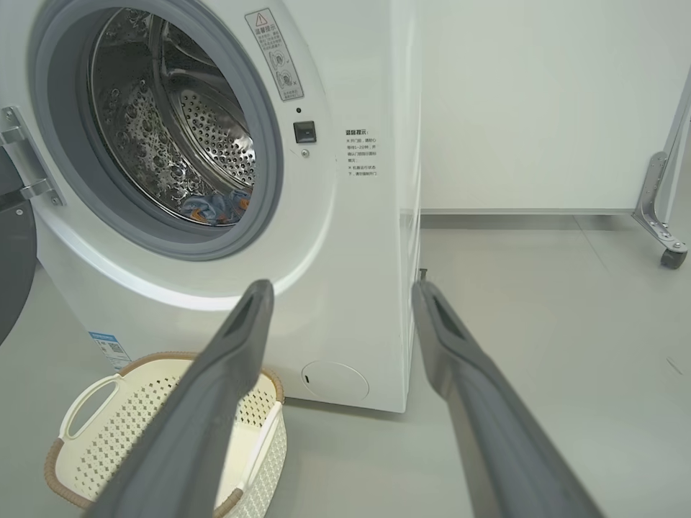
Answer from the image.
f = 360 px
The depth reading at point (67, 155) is 457 mm.
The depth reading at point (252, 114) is 370 mm.
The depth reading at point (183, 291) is 529 mm.
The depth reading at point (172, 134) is 773 mm.
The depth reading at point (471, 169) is 1078 mm.
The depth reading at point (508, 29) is 902 mm.
